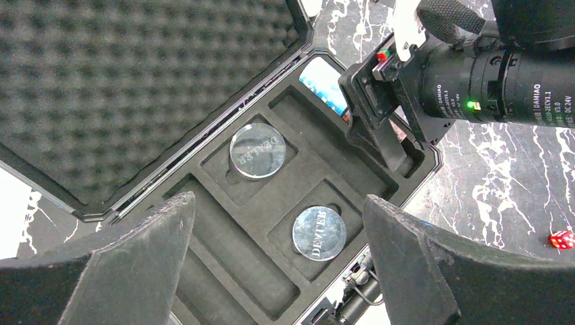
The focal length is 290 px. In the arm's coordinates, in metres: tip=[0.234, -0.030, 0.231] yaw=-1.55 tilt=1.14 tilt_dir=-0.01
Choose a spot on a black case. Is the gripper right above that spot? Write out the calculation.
Black case: at (250, 284)
Where the gripper would land: (269, 222)
Offset right in the image ≈ -0.020 m
Offset up in the image ≈ -0.063 m
Image right, in the arm's axes = (cos(yaw), sin(yaw)) = (cos(-1.55), sin(-1.55)) = (0.021, -1.000)
Image up, in the arm's axes = (-sin(yaw), cos(yaw)) = (1.000, 0.021)
Move = offset right × image right + offset up × image up = -0.020 × (0.021, -1.000) + (-0.063) × (1.000, 0.021) = (-0.063, 0.019) m
Target = tip + move = (0.234, -0.030) + (-0.063, 0.019) = (0.171, -0.011) m
Length of the move = √((-0.063)² + 0.019²) = 0.066 m
Lined up (within 0.02 m)? 0.066 ≥ 0.02, so no
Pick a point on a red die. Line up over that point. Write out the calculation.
Red die: at (561, 240)
Where the gripper would land: (269, 222)
Offset right in the image ≈ 0.370 m
Offset up in the image ≈ -0.019 m
Image right, in the arm's axes = (cos(yaw), sin(yaw)) = (cos(-1.55), sin(-1.55)) = (0.021, -1.000)
Image up, in the arm's axes = (-sin(yaw), cos(yaw)) = (1.000, 0.021)
Move = offset right × image right + offset up × image up = 0.370 × (0.021, -1.000) + (-0.019) × (1.000, 0.021) = (-0.011, -0.370) m
Target = tip + move = (0.234, -0.030) + (-0.011, -0.370) = (0.223, -0.400) m
Length of the move = √((-0.011)² + (-0.370)²) = 0.370 m
Already lined up (within 0.02 m)? 0.370 ≥ 0.02, so no
